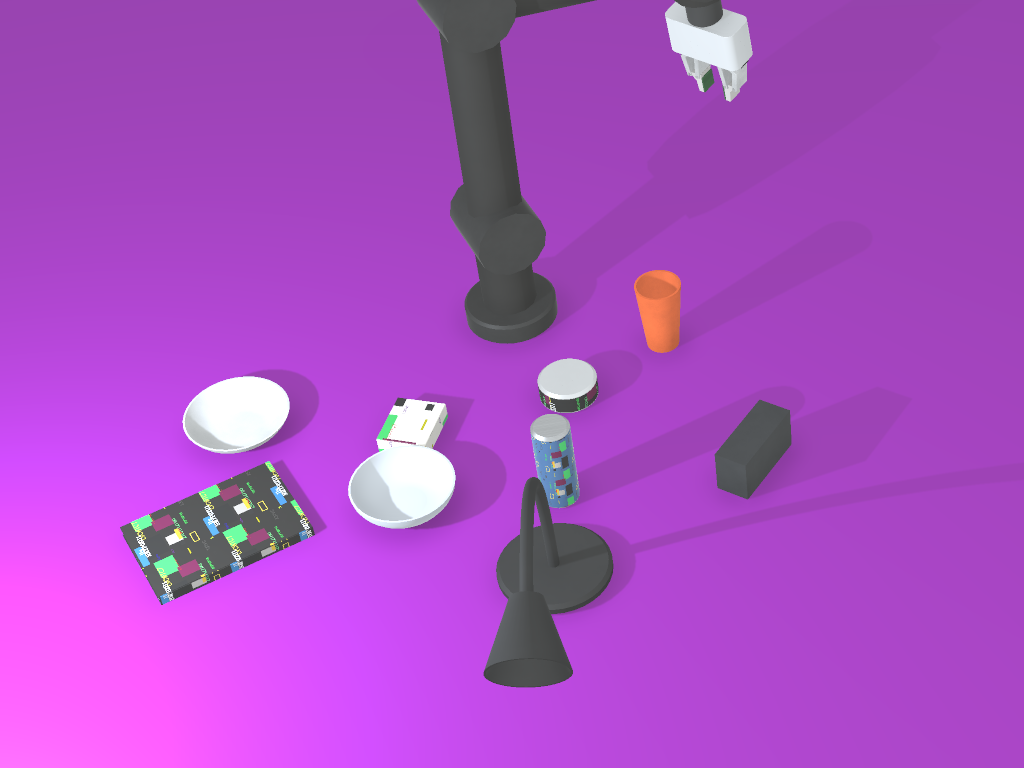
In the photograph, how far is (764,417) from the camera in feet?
9.395

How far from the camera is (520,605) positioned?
2377 mm

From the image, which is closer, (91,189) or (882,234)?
(882,234)

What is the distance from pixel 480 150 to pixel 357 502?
51.4cm

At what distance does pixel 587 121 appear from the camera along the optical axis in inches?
138.92

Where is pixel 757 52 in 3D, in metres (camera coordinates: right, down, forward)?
(0.418, -0.565, 3.615)

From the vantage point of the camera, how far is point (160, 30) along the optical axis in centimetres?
390.8

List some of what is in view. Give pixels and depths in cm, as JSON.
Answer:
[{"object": "can", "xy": [555, 459], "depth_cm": 280.8}, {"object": "block", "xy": [753, 449], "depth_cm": 282.1}]

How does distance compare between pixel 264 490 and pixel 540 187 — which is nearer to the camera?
pixel 264 490

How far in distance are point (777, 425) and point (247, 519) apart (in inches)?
28.91

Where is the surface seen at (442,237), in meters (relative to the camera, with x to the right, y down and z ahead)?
(-0.110, -0.231, 3.347)

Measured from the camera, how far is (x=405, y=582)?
2810mm

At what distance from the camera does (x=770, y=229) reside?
3.259 metres

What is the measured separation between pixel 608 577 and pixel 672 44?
796mm

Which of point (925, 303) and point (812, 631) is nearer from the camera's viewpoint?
point (812, 631)

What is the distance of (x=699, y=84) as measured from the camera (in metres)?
3.084

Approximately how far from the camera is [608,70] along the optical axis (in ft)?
11.912

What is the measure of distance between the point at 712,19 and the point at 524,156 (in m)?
0.599
